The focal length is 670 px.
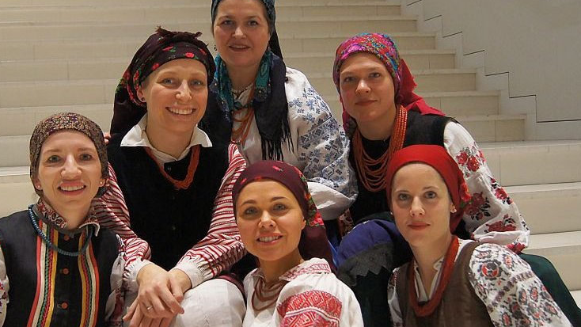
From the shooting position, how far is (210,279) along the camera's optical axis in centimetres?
179

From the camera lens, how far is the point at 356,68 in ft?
7.00

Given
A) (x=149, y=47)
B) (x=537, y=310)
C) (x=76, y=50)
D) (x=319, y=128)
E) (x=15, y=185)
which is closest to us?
(x=537, y=310)

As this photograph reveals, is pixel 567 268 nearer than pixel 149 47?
No

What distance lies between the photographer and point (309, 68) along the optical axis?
4690 millimetres

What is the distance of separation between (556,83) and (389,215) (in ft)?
8.45

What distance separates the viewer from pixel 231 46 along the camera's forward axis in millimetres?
2296

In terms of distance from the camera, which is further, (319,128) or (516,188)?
(516,188)

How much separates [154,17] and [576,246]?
3.79 metres

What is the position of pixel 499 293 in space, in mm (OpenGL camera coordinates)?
(507, -316, -1634)

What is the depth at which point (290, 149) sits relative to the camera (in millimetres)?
2296

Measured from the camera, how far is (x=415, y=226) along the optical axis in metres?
1.71

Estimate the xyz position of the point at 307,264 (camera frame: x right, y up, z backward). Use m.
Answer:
(0.04, -0.25, -1.68)

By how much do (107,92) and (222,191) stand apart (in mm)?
2285

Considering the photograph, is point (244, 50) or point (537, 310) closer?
point (537, 310)

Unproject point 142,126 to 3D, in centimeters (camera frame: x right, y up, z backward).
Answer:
(-45, 11, -200)

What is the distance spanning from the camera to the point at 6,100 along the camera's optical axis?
3849 millimetres

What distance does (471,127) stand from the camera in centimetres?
423

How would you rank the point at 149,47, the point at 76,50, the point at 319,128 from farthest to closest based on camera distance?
the point at 76,50, the point at 319,128, the point at 149,47

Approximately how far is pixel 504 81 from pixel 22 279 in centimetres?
382

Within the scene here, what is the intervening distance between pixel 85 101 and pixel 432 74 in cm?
244

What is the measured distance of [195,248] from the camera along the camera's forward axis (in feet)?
6.08

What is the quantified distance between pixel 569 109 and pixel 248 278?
9.57 ft
